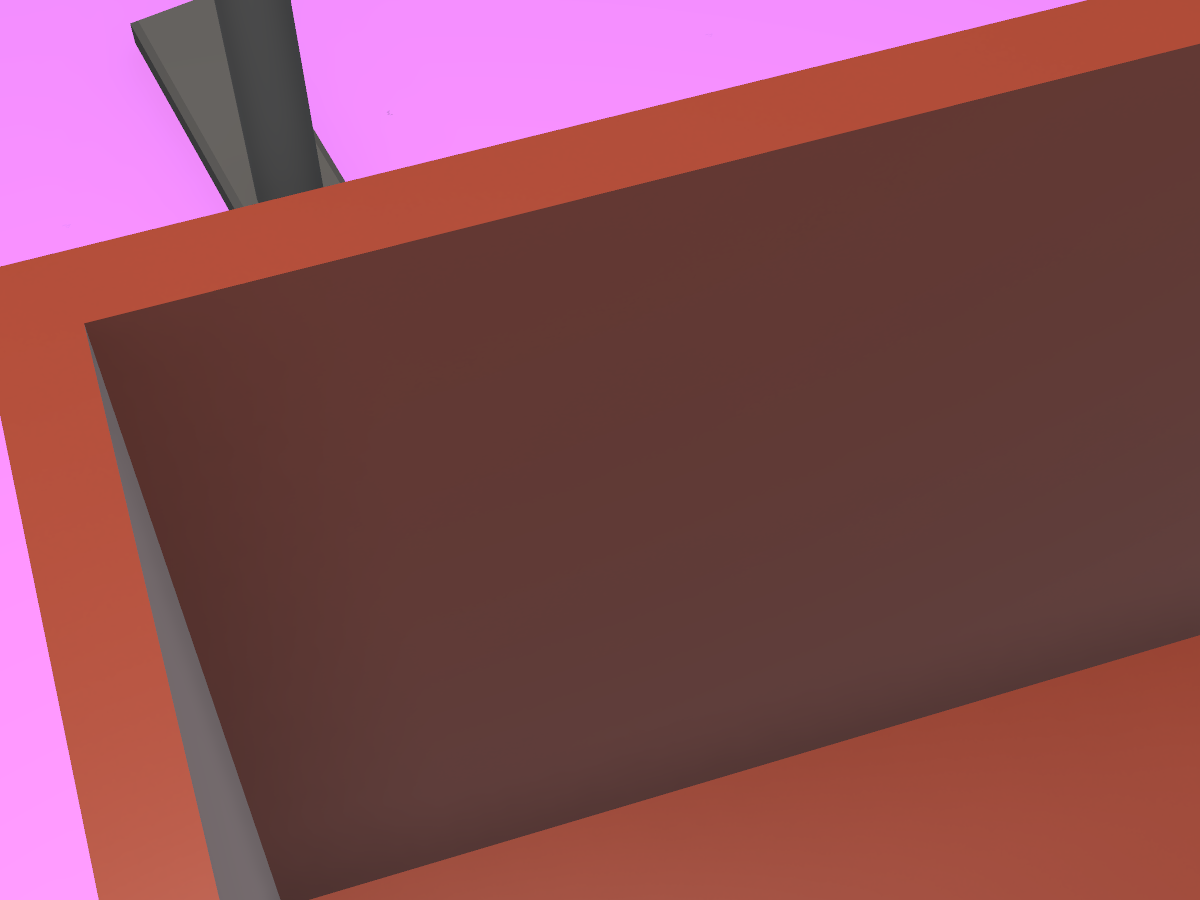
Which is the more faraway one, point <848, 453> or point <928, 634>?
That would be point <928, 634>.

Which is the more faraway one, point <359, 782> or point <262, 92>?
That would be point <262, 92>.

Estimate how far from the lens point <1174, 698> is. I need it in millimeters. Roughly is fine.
518 millimetres.

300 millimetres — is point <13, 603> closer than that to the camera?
No

